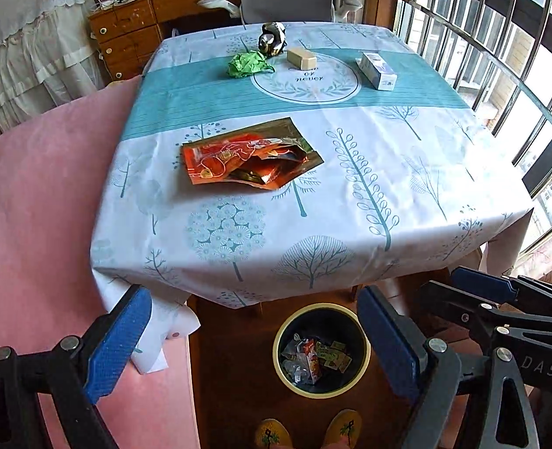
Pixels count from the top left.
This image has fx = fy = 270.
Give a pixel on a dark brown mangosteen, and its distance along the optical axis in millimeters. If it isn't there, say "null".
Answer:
null
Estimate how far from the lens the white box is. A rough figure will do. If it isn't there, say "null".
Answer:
395mm.
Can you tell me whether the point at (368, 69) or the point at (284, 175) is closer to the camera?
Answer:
The point at (284, 175).
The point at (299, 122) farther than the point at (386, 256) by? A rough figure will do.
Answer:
62mm.
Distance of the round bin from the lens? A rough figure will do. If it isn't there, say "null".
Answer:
706mm.
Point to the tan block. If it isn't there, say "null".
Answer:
(300, 58)
